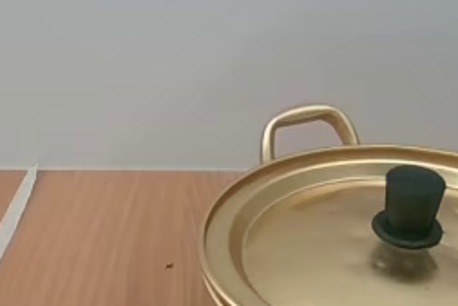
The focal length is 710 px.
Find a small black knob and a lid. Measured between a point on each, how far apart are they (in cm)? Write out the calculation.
Small black knob: at (413, 189), depth ≈ 27.0 cm
Lid: at (390, 261), depth ≈ 27.0 cm
Gap in the image plane ≈ 2.9 cm
Depth gap = 27.0 - 27.0 = 0.0 cm
Total distance = √(gap in the image plane² + depth gap²) = √(2.9² + 0.0²) = 2.9 cm
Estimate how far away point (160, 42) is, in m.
0.455
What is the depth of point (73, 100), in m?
0.478
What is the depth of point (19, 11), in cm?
44.6
